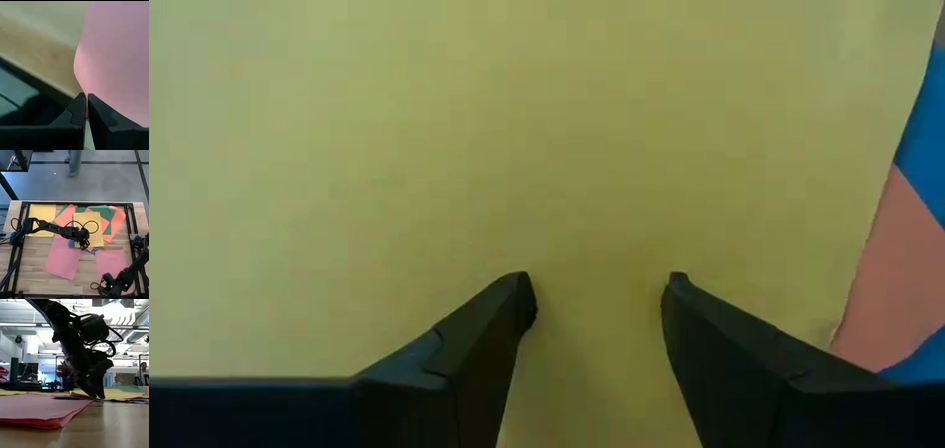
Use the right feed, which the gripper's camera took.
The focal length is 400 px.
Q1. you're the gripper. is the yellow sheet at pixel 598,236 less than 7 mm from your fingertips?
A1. No.

